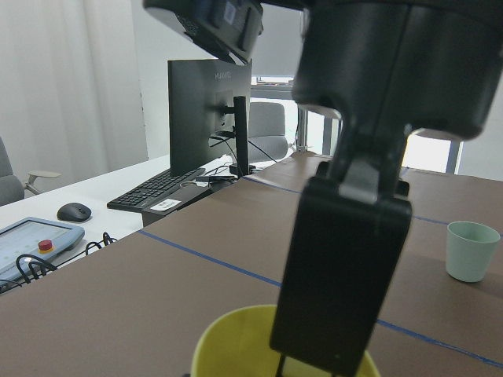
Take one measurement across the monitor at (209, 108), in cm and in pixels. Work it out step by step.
True size ~ 31.6 cm
Endpoints: (209, 59), (211, 160)
Apparent size = sqrt((211 - 209)**2 + (160 - 59)**2) = 101 px
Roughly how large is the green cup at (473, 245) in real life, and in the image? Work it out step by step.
True size ~ 10.0 cm
Endpoints: (472, 281), (474, 222)
Apparent size = sqrt((474 - 472)**2 + (281 - 222)**2) = 59 px
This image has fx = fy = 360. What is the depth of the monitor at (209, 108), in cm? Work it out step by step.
Depth = focal length * true size / apparent size = 360 * 31.6 / 101 = 112.6 cm
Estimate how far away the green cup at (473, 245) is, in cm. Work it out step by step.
Depth = focal length * true size / apparent size = 360 * 10.0 / 59 = 61.0 cm
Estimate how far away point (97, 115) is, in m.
2.462
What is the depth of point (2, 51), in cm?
218.5
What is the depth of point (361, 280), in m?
0.128
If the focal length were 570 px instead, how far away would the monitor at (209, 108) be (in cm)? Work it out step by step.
Depth = focal length * true size / apparent size = 570 * 31.6 / 101 = 178.3 cm
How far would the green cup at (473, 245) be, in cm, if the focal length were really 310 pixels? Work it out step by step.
Depth = focal length * true size / apparent size = 310 * 10.0 / 59 = 52.5 cm
